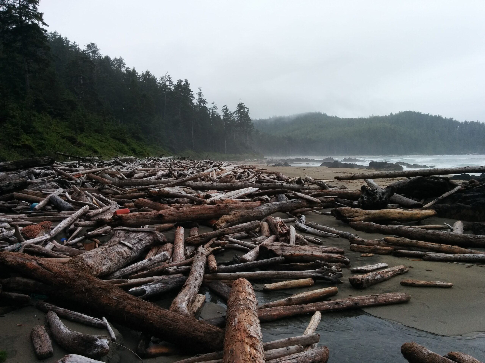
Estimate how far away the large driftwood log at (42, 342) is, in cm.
233.0
